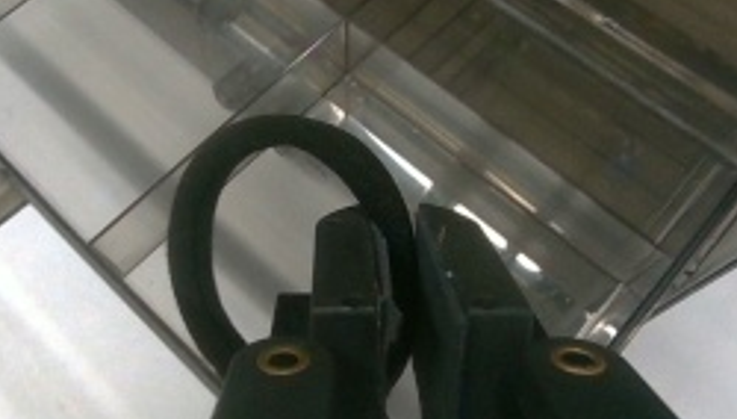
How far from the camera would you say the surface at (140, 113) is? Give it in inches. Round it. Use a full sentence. The surface at (140, 113) has a depth from the camera of 9 inches.
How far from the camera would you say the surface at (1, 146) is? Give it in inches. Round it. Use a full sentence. The surface at (1, 146) has a depth from the camera of 8 inches.
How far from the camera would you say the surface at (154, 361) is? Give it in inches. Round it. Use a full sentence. The surface at (154, 361) has a depth from the camera of 7 inches.
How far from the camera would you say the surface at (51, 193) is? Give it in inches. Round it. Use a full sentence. The surface at (51, 193) has a depth from the camera of 8 inches.
